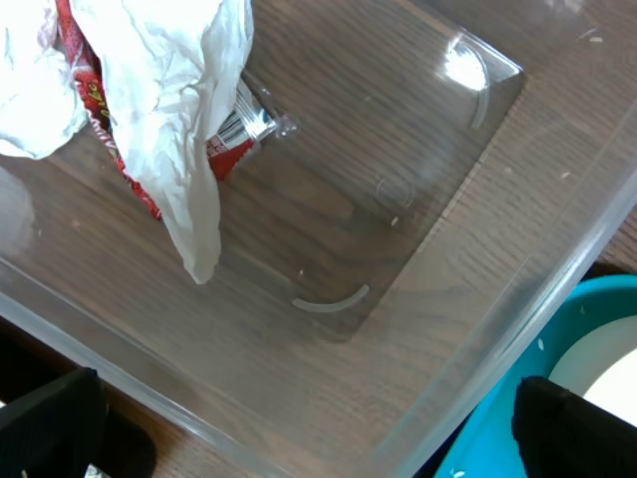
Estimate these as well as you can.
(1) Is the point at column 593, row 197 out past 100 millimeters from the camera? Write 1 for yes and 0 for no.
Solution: 1
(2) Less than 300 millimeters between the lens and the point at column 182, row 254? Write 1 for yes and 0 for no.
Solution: 1
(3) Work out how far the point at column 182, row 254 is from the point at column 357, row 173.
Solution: 92 millimeters
